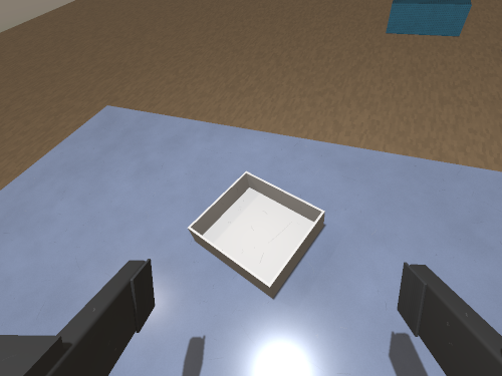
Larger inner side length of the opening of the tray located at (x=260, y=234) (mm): 78
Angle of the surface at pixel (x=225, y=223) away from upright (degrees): 90
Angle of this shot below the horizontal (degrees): 49
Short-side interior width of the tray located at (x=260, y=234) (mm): 69
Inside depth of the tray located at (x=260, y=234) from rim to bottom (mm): 20
